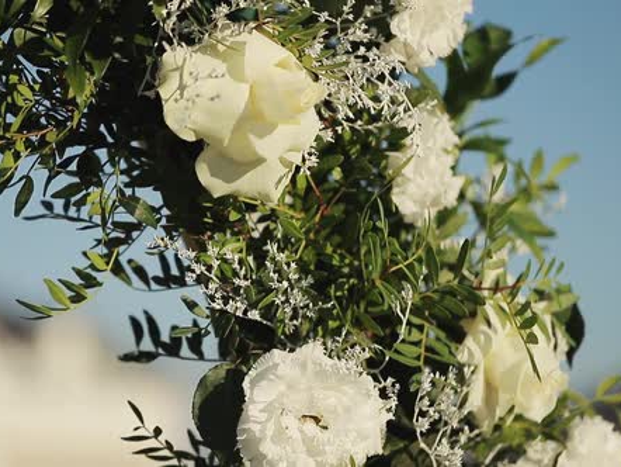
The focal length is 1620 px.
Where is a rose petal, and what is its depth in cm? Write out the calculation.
Location: (243, 176)
Opposite edges: (195, 168), (288, 180)
Apparent span = √((288 - 195)² + (180 - 168)²) = 94 px
Physical span ≈ 4.7 cm
Distance from the camera = focal length × physical span / apparent span = 1620 × 4.7 / 94 = 81.0 cm
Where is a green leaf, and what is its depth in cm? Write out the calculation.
Location: (219, 405)
Opposite edges: (215, 449), (224, 363)
Apparent span = √((224 - 215)² + (449 - 363)²) = 86 px
Physical span ≈ 4.6 cm
Distance from the camera = focal length × physical span / apparent span = 1620 × 4.6 / 86 = 86.7 cm
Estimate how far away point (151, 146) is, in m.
0.867
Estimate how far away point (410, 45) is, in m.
0.909
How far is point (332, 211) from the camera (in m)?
0.899
